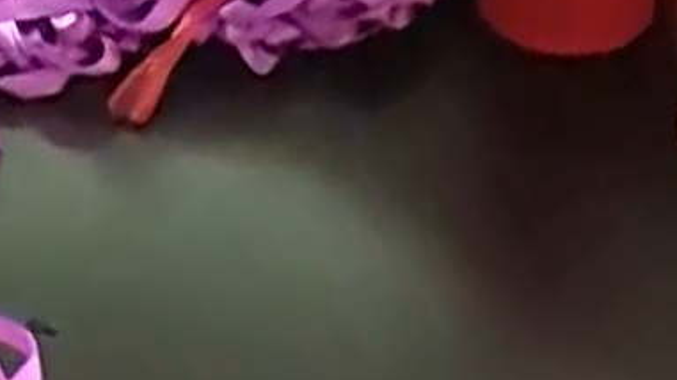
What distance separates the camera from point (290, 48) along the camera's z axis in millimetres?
522

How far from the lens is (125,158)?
0.499 m

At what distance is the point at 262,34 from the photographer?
516 mm

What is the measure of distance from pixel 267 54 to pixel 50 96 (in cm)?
8.6

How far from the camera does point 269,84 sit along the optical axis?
0.523 meters

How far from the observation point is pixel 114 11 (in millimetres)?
521

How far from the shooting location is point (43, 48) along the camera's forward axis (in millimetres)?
518

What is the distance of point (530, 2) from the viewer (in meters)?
0.516

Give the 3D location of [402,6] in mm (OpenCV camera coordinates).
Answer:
(25, -73, 525)

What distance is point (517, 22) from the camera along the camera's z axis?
0.523 m

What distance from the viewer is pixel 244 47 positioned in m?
0.516

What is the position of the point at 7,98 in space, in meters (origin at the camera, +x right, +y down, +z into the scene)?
(-0.127, -0.035, 0.509)

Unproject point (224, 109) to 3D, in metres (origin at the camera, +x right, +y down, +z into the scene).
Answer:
(-0.044, -0.031, 0.514)
